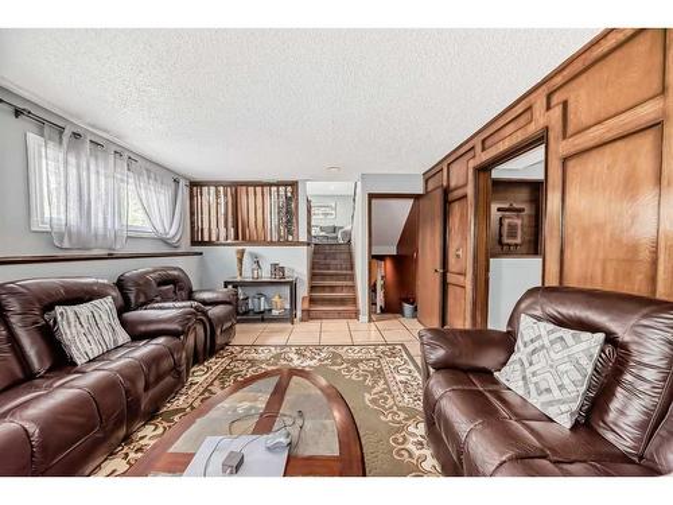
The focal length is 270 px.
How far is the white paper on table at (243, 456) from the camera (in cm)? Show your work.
Endpoints: (194, 454), (288, 454)
Actual size: about 35.4 cm
Size in pixels = 288 - 194 = 94 px
Distance = focal length * actual size / size in pixels = 270 * 35.4 / 94 = 101.7 cm
